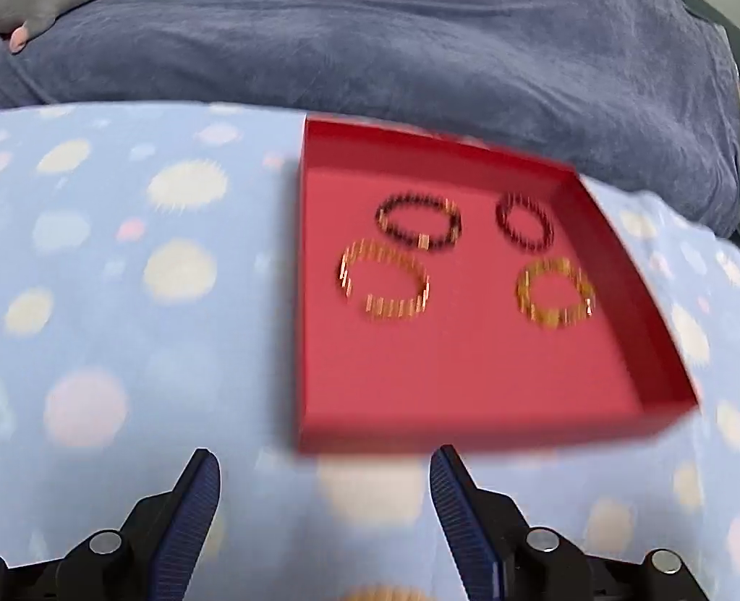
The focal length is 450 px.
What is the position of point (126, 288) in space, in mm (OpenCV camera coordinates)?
(-145, -10, 240)

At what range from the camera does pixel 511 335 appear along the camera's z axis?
0.917 feet

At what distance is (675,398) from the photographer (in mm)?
233

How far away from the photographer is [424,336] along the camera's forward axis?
262mm

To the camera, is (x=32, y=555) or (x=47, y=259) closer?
(x=32, y=555)

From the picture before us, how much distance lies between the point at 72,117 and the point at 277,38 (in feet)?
1.571

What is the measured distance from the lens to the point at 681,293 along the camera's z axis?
0.373 metres

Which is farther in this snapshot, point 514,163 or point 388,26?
point 388,26

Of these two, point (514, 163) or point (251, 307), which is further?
point (514, 163)

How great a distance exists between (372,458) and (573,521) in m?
0.121

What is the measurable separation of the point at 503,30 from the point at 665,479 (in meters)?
1.084

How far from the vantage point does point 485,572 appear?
0.071 meters

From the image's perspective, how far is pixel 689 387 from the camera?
0.223m

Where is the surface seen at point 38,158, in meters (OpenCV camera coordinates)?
(-0.293, -0.138, 0.307)

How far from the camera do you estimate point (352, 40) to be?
741mm

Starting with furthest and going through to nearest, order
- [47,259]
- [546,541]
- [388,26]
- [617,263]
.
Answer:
[388,26]
[617,263]
[47,259]
[546,541]

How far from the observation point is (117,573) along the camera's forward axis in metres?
0.066

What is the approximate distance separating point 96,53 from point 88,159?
1.848 ft

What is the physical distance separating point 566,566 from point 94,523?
19.0 cm

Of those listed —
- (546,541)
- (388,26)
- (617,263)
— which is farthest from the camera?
(388,26)

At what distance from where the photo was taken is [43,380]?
18.9cm

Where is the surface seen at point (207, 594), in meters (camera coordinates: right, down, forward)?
(-0.066, 0.124, 0.149)

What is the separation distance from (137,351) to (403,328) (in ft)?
0.497
